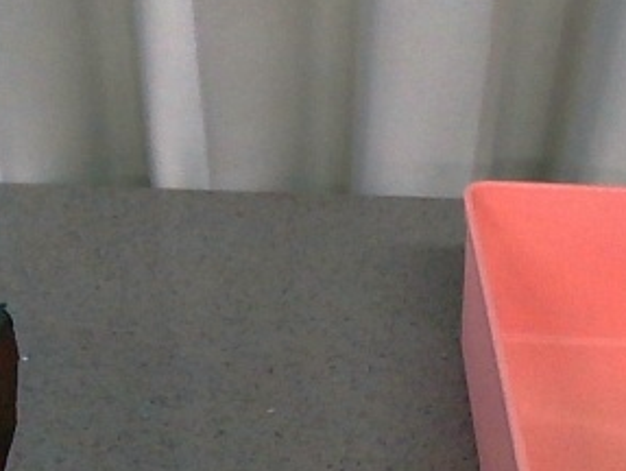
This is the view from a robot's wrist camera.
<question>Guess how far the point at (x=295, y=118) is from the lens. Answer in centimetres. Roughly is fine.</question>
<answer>67 centimetres.</answer>
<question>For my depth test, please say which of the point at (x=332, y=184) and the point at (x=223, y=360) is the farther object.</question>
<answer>The point at (x=332, y=184).</answer>
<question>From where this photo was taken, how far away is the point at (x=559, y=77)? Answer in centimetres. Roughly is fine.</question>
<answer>67 centimetres.</answer>
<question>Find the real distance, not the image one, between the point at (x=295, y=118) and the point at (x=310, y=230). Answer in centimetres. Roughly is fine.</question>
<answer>9 centimetres.</answer>
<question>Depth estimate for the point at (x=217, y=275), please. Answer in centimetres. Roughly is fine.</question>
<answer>60 centimetres.</answer>
